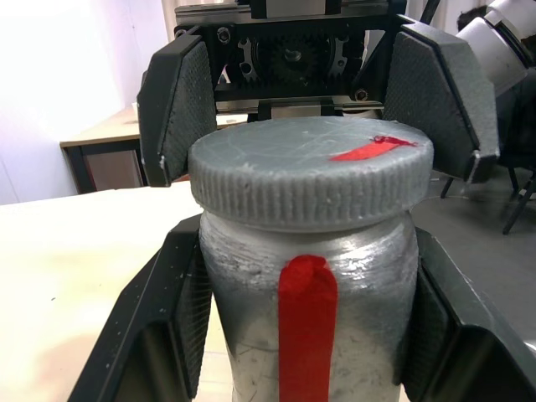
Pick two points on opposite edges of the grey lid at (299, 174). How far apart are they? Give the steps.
True size ≈ 4.4 cm
Edge pixels: (190, 174), (429, 174)
Size in pixels = 429 - 190 = 239 px
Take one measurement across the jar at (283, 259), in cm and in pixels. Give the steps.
True size ≈ 4.3 cm
Edge pixels: (204, 259), (417, 259)
Size in pixels = 417 - 204 = 213 px
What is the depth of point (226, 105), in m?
0.129
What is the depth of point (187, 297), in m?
0.067
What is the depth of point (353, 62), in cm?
12.3
